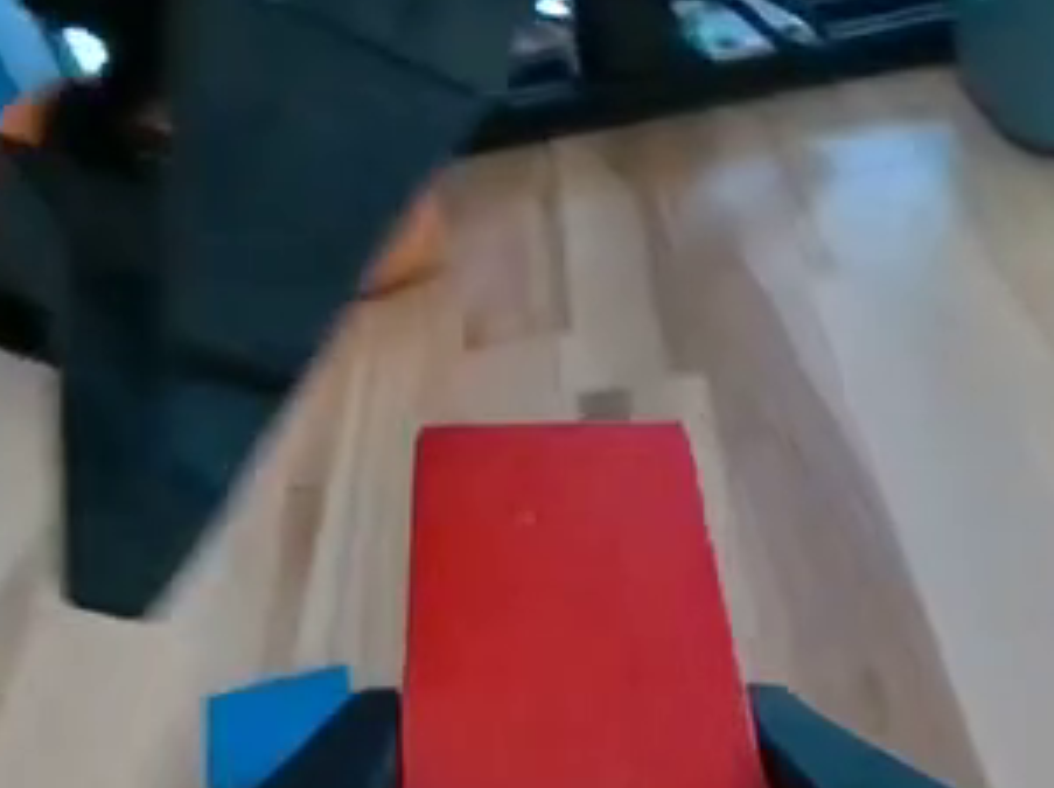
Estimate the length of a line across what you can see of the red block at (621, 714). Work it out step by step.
True size ≈ 2.9 cm
Opposite edges: (404, 714), (747, 714)
Size in pixels = 747 - 404 = 343 px
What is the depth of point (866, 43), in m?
0.53
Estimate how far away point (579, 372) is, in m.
0.41
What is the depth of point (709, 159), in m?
0.51
